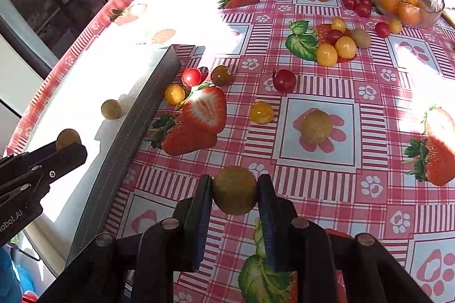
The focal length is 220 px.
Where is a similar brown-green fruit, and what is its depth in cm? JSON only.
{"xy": [235, 190], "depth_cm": 10.7}
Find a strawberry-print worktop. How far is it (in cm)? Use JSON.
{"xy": [401, 168], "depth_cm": 14.6}
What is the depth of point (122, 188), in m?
0.200
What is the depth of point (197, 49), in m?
0.281
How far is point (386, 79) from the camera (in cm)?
19.1
